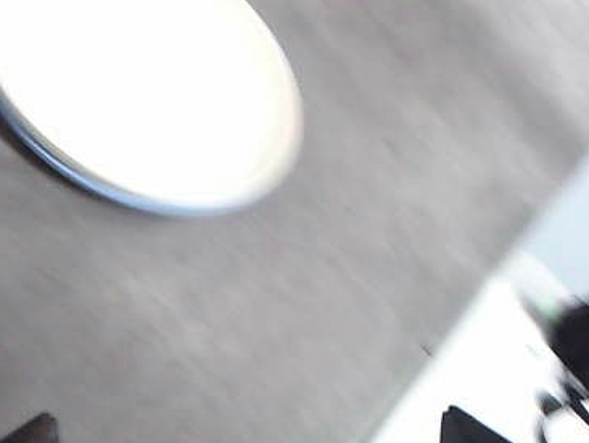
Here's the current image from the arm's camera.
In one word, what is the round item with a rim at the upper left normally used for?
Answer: Eating
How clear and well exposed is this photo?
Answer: It is blurry, and the brightest areas are washed out to pure white.
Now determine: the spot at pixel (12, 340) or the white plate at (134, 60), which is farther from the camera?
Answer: The white plate at (134, 60)
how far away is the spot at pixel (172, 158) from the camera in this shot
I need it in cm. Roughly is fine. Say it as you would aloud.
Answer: Forty-three centimetres
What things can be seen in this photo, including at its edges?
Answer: White plate, grey surface, dark gripper tips, blurry dark objects
